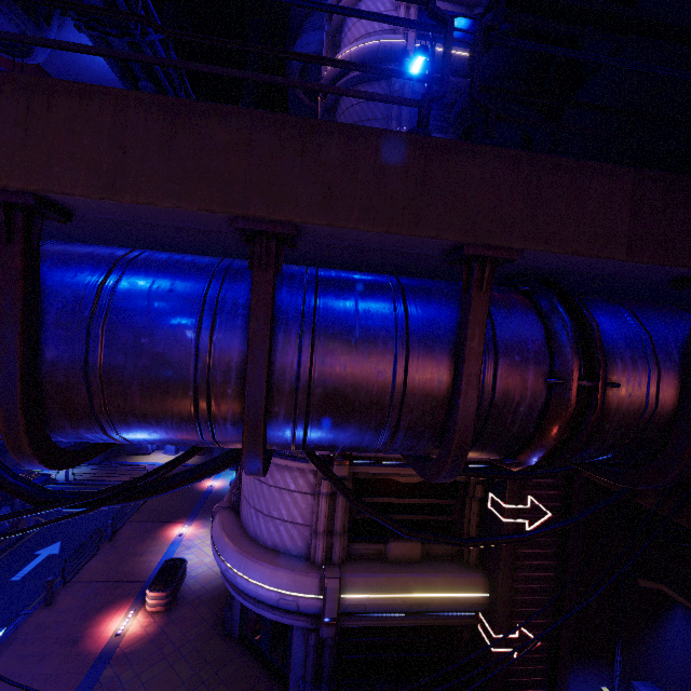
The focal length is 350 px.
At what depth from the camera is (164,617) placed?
13.8 m

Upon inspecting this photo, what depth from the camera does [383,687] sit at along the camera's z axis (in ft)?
36.4

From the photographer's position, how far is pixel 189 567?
16.8 m

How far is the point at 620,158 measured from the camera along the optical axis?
7.37m

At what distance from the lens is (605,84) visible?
320 inches

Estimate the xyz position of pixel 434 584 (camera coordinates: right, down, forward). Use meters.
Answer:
(2.67, 7.17, 10.35)

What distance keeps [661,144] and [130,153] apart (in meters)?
3.79

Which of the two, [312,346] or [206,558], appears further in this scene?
[206,558]

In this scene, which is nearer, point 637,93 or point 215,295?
point 215,295

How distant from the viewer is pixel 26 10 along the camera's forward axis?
25.4 metres

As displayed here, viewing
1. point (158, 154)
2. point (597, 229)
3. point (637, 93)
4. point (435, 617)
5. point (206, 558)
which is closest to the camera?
point (158, 154)

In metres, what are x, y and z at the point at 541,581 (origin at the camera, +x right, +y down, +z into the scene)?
(5.93, 7.14, 10.46)

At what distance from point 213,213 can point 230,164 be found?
0.32m

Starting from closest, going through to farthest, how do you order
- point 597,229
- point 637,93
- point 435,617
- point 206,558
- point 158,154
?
point 158,154 → point 597,229 → point 637,93 → point 435,617 → point 206,558

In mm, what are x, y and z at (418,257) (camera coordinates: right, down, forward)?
(646, -779, 3061)

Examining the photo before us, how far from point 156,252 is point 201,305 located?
0.82 m

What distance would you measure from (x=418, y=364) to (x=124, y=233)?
109 inches

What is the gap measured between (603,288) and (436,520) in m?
10.1

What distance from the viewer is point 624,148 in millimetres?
7301

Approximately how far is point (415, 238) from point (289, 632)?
13.8 m

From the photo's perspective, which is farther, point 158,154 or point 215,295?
point 215,295

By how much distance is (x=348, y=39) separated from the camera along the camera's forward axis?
19.4m

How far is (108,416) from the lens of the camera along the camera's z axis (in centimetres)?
251
